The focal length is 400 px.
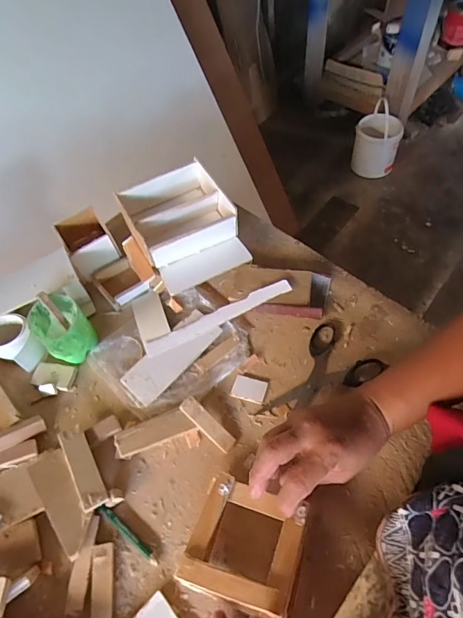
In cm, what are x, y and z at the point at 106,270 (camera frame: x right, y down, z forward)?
(-17.7, -5.5, 56.1)

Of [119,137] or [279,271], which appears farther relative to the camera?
[119,137]

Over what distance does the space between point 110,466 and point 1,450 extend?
0.373ft

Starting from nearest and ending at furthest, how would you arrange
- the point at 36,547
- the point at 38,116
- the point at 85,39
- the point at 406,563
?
the point at 406,563 < the point at 36,547 < the point at 85,39 < the point at 38,116

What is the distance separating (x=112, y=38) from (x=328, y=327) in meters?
1.11

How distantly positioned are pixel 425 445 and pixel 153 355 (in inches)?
12.48

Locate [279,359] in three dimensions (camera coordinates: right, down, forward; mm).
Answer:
(58, 62, 482)

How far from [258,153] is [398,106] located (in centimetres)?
108.9

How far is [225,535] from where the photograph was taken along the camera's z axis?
14.92 inches

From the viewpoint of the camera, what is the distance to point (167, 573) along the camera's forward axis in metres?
0.37

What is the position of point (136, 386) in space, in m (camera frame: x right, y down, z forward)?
(-0.110, 0.090, 0.464)

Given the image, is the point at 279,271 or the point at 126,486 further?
the point at 279,271

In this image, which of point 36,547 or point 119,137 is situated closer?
point 36,547

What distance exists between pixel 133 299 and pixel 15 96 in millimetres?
1141

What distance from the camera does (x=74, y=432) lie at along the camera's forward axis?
1.392 ft

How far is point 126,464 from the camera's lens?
1.379 ft

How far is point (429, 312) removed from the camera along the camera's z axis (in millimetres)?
1426

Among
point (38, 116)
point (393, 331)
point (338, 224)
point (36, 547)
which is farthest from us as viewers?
point (338, 224)

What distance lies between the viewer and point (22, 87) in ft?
4.13

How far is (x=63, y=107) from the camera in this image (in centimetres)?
130.8

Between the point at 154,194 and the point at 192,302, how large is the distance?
171 millimetres

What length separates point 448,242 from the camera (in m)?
1.65

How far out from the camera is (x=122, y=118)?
4.475 feet
